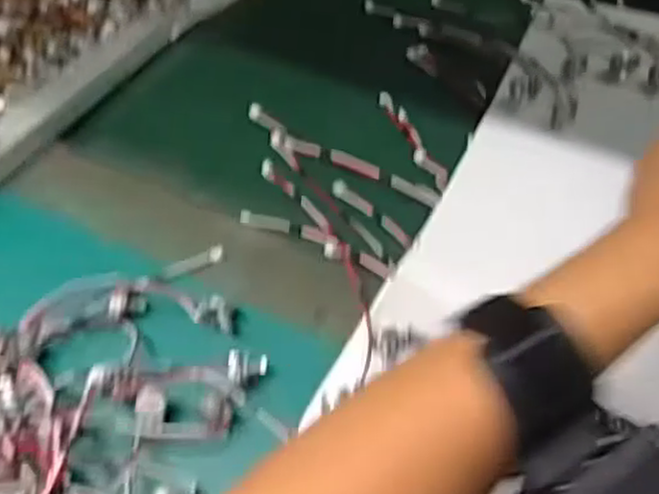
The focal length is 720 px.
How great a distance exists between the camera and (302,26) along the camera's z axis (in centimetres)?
73.4

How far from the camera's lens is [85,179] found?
1.818 ft

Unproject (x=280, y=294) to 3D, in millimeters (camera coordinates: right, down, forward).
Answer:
(-28, 28, 473)

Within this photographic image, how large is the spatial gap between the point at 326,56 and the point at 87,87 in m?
0.243

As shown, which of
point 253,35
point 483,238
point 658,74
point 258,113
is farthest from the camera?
point 253,35

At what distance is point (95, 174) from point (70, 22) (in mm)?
139

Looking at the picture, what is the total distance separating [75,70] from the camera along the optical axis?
0.588 m

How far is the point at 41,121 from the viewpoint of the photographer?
565mm

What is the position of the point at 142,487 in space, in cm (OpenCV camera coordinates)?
(-9.3, 12.2, 41.8)

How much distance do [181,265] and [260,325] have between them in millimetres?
67

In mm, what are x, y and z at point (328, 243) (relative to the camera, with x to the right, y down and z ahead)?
(1, -3, 486)

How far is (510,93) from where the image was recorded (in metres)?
0.506

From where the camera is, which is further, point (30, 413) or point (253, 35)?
point (253, 35)

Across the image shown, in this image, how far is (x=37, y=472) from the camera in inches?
16.19

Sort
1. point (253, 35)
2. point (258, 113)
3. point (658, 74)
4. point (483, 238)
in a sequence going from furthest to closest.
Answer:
1. point (253, 35)
2. point (258, 113)
3. point (658, 74)
4. point (483, 238)

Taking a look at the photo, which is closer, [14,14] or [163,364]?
[163,364]

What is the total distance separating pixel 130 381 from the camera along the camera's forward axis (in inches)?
17.32

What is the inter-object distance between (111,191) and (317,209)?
149 mm

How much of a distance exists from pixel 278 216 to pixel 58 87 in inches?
8.21

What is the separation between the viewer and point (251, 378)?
0.437 meters

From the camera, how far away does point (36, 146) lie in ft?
1.852

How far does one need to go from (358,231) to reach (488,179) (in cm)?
9.4

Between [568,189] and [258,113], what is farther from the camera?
[258,113]
